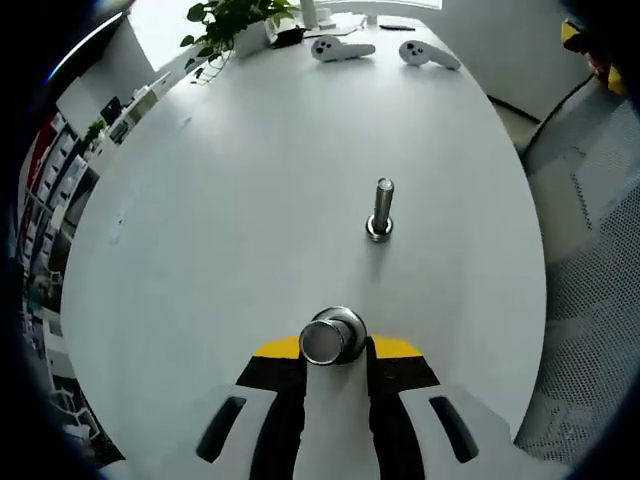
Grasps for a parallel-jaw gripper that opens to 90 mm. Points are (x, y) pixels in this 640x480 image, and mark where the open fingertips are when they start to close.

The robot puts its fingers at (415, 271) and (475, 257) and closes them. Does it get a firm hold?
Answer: No

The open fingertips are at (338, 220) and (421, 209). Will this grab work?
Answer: Yes

